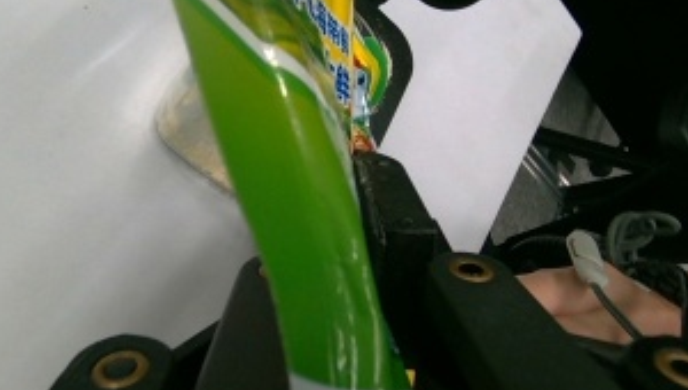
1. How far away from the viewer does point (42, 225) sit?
I'd estimate 19.1 centimetres.
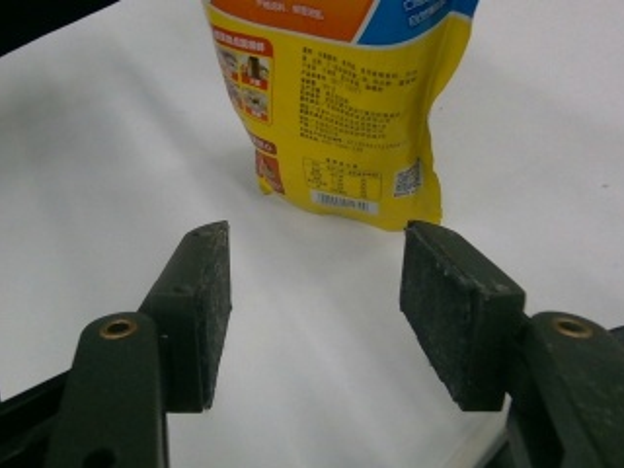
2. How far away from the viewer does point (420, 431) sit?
I'd estimate 17.0 centimetres.
